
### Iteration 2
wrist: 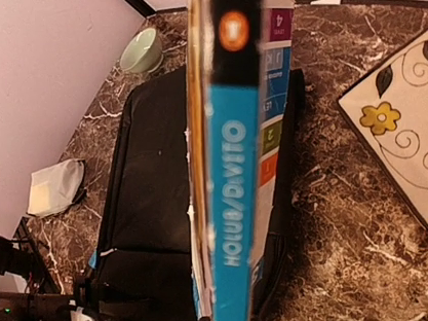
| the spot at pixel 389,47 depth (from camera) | 42.2 centimeters. |
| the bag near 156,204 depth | 47.9 centimeters. |
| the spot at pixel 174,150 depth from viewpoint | 49.1 centimeters. |

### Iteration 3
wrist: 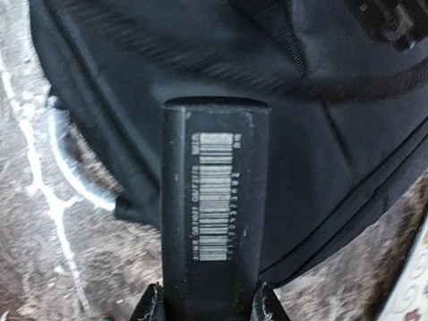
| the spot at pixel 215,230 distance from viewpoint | 7.9 centimeters. |
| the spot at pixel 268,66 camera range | 17.8 centimeters. |

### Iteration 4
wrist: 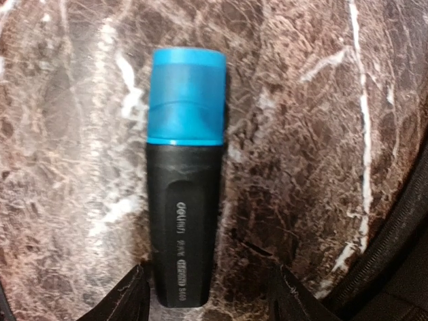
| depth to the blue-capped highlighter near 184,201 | 7.9 centimeters. |
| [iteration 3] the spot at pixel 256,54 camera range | 17.7 centimeters. |
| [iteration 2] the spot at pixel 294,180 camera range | 43.5 centimeters. |
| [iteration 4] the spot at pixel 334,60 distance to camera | 9.6 centimeters. |
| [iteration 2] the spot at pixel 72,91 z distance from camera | 94.5 centimeters. |
